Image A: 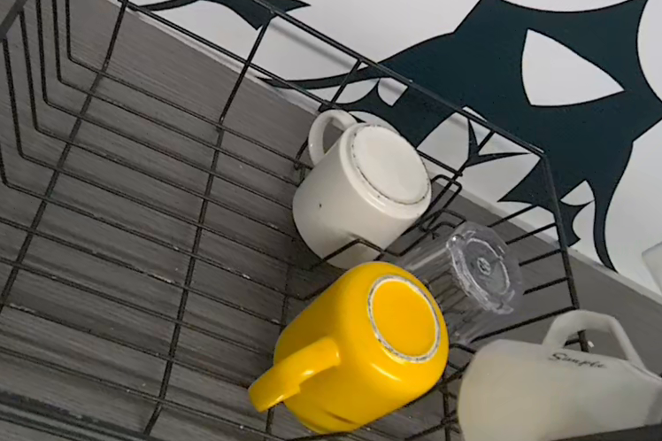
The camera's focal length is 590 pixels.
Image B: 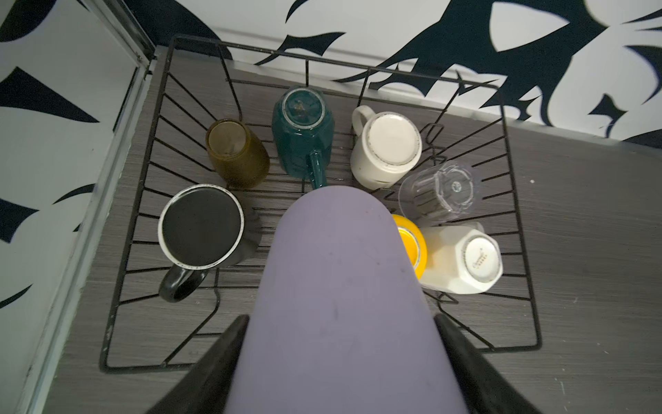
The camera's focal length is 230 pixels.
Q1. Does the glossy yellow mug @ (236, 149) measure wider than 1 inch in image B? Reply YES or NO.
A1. YES

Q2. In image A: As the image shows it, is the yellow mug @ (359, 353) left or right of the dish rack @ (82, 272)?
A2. right

